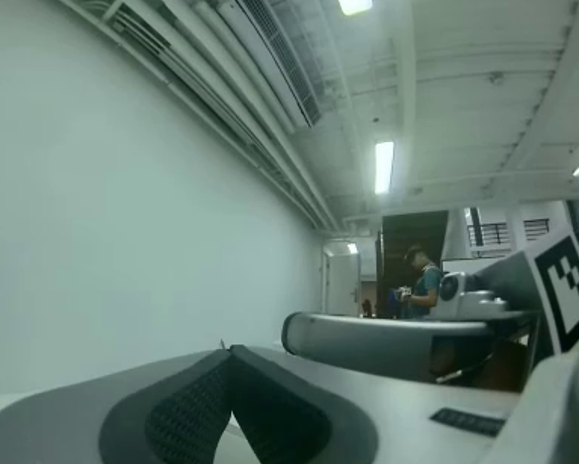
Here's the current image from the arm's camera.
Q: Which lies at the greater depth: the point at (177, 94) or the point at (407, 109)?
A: point at (407, 109)
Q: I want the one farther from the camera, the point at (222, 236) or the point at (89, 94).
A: point at (222, 236)
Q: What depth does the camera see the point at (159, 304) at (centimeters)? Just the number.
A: 118
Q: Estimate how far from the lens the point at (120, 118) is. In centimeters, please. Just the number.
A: 96
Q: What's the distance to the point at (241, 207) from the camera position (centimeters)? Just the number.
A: 217
